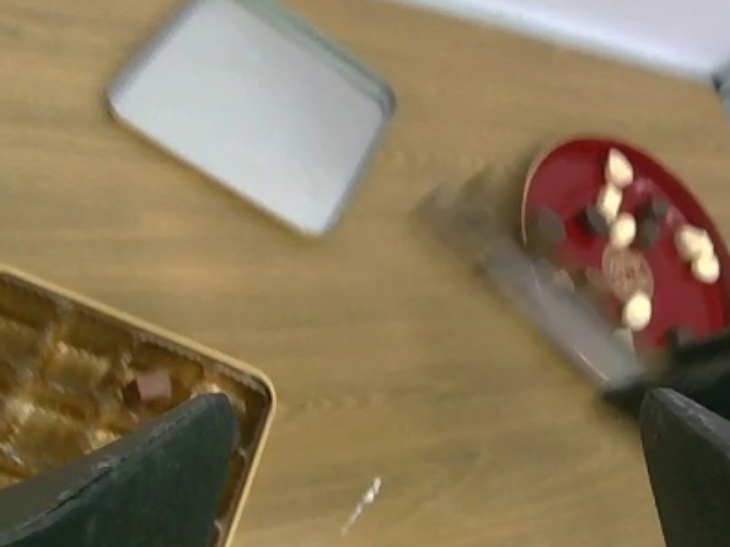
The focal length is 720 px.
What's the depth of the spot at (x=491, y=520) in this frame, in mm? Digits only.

525

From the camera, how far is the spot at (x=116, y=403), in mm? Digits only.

422

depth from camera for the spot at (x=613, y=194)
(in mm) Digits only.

721

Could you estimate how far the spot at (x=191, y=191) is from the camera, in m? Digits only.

0.531

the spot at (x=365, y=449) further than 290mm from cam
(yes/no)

Yes.

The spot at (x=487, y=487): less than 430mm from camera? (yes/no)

No.

